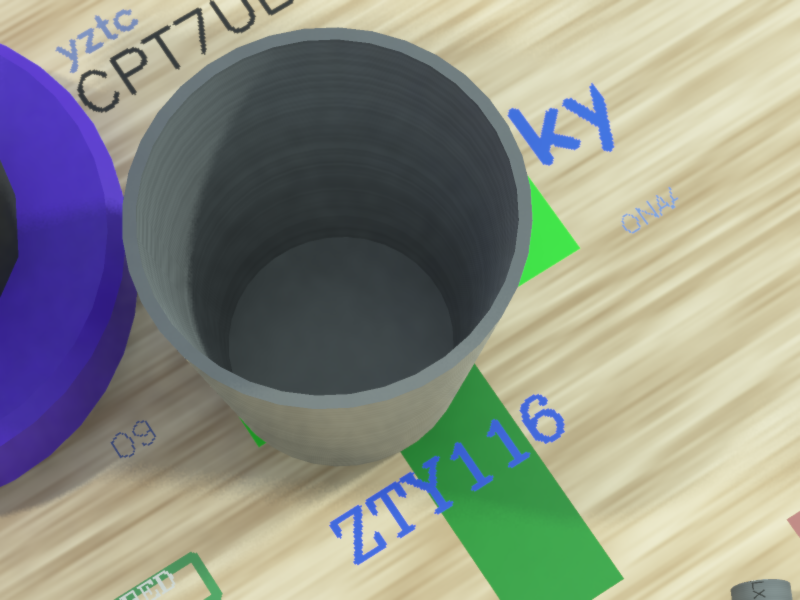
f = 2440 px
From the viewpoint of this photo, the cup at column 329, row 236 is 61.7 centimeters away.
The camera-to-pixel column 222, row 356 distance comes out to 59.7 centimeters.
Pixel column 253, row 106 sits 55.6 centimeters from the camera.
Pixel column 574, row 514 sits 59.6 centimeters from the camera.
